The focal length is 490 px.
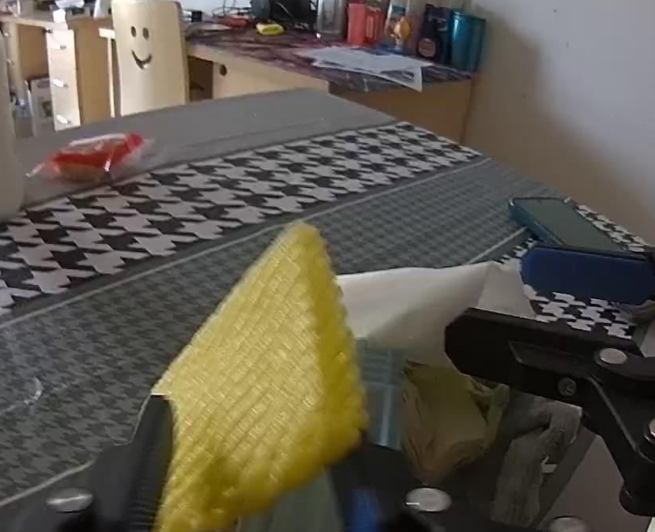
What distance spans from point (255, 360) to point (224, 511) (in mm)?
36

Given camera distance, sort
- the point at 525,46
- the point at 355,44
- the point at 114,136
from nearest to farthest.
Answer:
the point at 114,136 → the point at 525,46 → the point at 355,44

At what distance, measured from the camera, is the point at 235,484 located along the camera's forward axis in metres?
0.10

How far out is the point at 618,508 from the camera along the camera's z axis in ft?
0.58

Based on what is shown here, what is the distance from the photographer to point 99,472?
77mm

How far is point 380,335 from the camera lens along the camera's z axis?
0.480 ft

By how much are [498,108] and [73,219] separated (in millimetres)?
1095

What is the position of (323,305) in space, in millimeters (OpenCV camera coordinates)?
(-1, 9, 110)

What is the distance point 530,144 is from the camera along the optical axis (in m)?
1.11

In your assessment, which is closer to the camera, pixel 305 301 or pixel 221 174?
pixel 305 301

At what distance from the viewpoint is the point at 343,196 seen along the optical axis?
0.39m

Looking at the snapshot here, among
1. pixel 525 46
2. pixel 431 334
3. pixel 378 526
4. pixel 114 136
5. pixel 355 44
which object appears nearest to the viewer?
pixel 378 526

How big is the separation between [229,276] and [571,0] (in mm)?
1082

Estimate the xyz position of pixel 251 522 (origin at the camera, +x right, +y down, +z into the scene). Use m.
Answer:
(-0.020, 0.076, 0.128)

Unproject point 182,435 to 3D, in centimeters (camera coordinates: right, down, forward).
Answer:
(-3.6, 4.4, 11.6)

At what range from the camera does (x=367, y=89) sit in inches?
30.10

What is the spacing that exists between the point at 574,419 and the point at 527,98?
3.680 ft

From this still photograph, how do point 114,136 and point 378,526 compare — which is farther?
point 114,136

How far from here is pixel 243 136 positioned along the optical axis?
0.47 m

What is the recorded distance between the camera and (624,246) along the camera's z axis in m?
0.41

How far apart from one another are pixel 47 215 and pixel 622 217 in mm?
1145

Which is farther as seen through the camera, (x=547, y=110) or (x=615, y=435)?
(x=547, y=110)

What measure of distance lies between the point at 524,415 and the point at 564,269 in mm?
58
